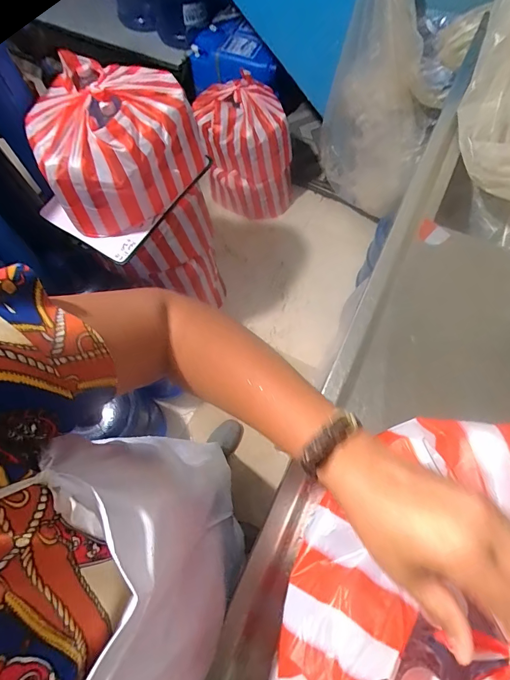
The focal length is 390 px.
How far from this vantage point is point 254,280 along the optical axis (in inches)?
63.44

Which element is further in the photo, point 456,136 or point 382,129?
point 382,129

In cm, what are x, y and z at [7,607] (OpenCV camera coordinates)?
(-11.4, 12.4, 17.9)

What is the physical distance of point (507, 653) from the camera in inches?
9.86

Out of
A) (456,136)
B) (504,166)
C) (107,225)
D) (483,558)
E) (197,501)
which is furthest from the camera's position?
(107,225)

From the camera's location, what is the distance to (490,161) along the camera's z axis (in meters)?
0.65

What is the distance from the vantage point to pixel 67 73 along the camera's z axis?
2.940ft

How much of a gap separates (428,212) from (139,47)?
6.758 feet

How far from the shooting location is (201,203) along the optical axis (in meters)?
1.06

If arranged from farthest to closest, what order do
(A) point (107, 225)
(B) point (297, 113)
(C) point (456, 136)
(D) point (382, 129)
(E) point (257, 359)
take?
(B) point (297, 113) → (D) point (382, 129) → (A) point (107, 225) → (C) point (456, 136) → (E) point (257, 359)

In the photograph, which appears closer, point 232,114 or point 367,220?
point 232,114

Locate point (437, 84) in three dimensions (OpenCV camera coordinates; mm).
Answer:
(514, -721, 1091)

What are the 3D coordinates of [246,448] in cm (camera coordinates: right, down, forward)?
(-3.1, 39.8, 141.4)

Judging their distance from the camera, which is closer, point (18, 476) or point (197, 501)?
point (18, 476)

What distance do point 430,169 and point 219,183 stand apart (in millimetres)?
1051

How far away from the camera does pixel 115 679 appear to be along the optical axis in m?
0.22

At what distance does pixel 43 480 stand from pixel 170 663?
16.1 centimetres

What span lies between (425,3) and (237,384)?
1312 millimetres

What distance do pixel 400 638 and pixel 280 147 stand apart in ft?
5.09

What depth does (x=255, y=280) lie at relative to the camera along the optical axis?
1.61 m

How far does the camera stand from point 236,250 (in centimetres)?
162.3

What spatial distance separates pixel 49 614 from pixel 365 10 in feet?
4.78

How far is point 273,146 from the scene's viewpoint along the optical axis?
57.37 inches
